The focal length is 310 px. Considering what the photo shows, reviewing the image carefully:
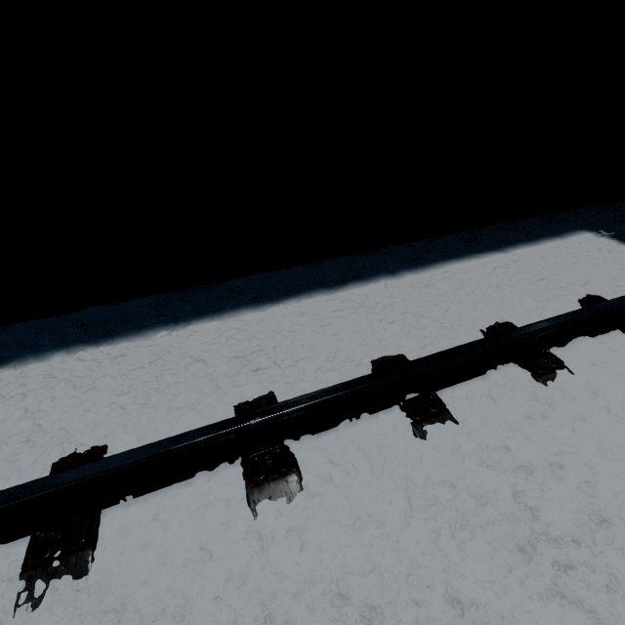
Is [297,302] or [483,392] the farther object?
[297,302]

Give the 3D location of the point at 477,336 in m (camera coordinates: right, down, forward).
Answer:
(1.10, 0.16, 2.08)

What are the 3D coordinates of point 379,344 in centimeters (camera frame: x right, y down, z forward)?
(44, 21, 204)

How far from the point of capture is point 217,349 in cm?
212

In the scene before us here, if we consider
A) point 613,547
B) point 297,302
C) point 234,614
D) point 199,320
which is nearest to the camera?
point 234,614

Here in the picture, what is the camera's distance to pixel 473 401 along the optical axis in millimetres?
1707

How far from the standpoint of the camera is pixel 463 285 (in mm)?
2629

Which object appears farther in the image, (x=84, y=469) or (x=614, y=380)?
(x=614, y=380)

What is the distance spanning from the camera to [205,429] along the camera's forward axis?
4.62 feet

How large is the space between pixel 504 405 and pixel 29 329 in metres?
3.37

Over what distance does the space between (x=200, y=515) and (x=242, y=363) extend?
33.5 inches

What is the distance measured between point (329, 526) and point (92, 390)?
1555mm

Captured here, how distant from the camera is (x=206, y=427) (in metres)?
1.41

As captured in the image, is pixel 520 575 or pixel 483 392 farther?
pixel 483 392

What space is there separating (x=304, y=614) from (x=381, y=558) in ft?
1.09

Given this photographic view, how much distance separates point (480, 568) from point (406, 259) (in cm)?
251

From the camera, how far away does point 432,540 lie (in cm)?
123

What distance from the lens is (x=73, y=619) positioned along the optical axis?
1085 mm

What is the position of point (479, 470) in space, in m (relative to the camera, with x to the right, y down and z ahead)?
(0.77, 0.72, 1.43)

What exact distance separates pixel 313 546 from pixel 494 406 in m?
1.14

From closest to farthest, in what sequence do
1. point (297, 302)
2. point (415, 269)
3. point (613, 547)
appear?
1. point (613, 547)
2. point (297, 302)
3. point (415, 269)

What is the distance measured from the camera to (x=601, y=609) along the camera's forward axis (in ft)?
3.50

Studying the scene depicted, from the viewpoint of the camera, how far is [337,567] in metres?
1.17
